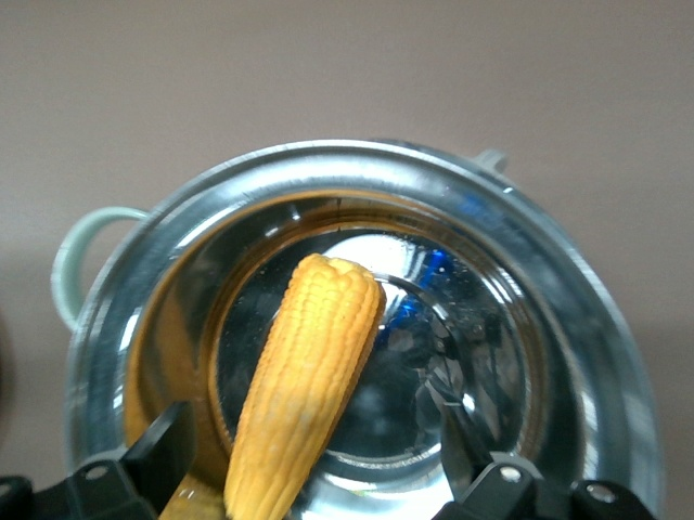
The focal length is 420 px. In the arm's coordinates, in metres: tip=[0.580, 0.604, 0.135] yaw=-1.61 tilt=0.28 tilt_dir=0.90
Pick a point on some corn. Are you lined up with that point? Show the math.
Corn: pixel (310, 369)
Where the gripper would land: (340, 393)
Error right in the picture: about -0.013 m
Error up in the picture: about 0.013 m
Picture right, in the arm's axes = (cos(yaw), sin(yaw)) = (cos(-1.61), sin(-1.61)) = (-0.039, -0.999)
Picture up, in the arm's axes = (-sin(yaw), cos(yaw)) = (0.999, -0.039)
Move = error right * picture right + error up * picture up = -0.013 * (-0.039, -0.999) + 0.013 * (0.999, -0.039) = (0.013, 0.012) m
Target = tip + move = (0.580, 0.604) + (0.013, 0.012) = (0.593, 0.616) m
Distance to move = sqrt(0.013^2 + 0.012^2) = 0.018 m
Lined up (within 0.02 m)? 0.018 < 0.02, so yes
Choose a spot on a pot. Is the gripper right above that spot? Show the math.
Pot: pixel (358, 156)
Where the gripper would land: (340, 393)
Error right in the picture: about 0.016 m
Error up in the picture: about 0.102 m
Picture right, in the arm's axes = (cos(yaw), sin(yaw)) = (cos(-1.61), sin(-1.61)) = (-0.039, -0.999)
Picture up, in the arm's axes = (-sin(yaw), cos(yaw)) = (0.999, -0.039)
Move = error right * picture right + error up * picture up = 0.016 * (-0.039, -0.999) + 0.102 * (0.999, -0.039) = (0.101, -0.020) m
Target = tip + move = (0.580, 0.604) + (0.101, -0.020) = (0.681, 0.584) m
Distance to move = sqrt(0.101^2 + (-0.020)^2) = 0.103 m
Lined up (within 0.02 m)? 0.103 >= 0.02, so no
